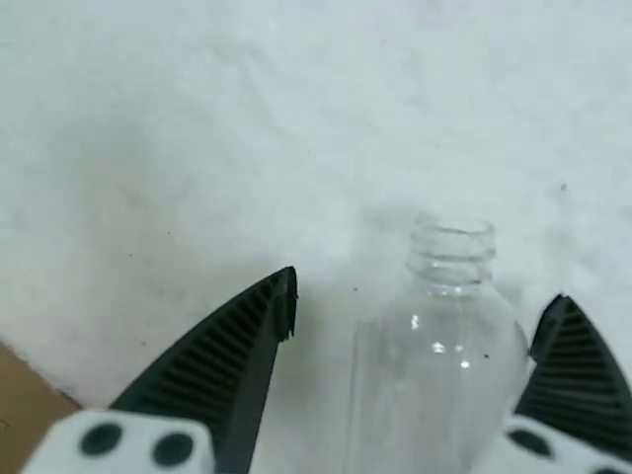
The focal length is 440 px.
Does the spot at pixel <300, 434> appear deeper in the image than the spot at pixel <615, 211>? yep
Quick one: depth of the spot at pixel <290, 142>? A rough figure will do. about 5 in
What depth does the camera see the spot at pixel <310, 457> at? A rough figure will do. about 6 in
The spot at pixel <38, 368> is how far from the camera? A rough figure will do. about 7 in
How far off is the spot at pixel <519, 37> from whoever took this picture? A rough figure will do. about 5 in
